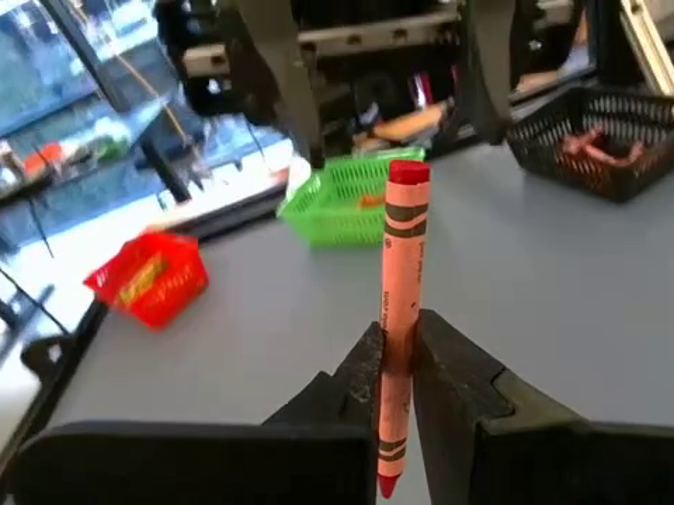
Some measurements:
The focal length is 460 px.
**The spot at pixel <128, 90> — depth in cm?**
It's about 301.5 cm away.

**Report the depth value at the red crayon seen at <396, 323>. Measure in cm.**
Maybe 9.3 cm.

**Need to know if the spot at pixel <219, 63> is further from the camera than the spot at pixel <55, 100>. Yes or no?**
no

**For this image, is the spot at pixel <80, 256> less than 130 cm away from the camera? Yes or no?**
no

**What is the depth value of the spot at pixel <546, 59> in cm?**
Somewhere near 21.9 cm.

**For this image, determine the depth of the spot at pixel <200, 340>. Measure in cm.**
Its depth is about 48.7 cm.

